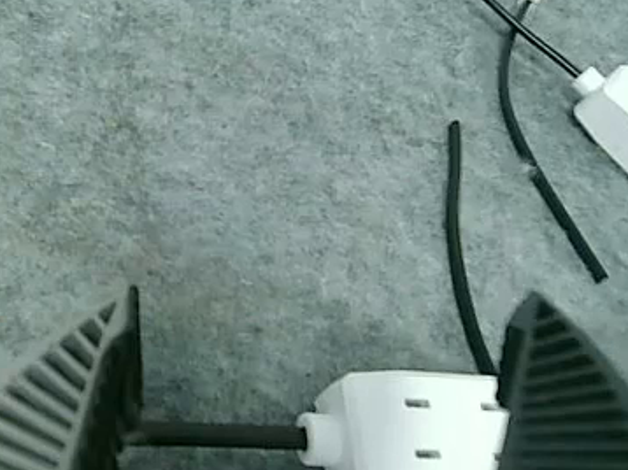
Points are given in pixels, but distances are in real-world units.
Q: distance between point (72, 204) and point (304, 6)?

13.4 cm

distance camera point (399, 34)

31.5 cm

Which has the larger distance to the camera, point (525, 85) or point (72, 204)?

point (525, 85)

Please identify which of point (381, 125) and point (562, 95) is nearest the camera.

point (381, 125)

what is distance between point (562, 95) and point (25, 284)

23.4 cm

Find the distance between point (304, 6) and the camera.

30.0 cm

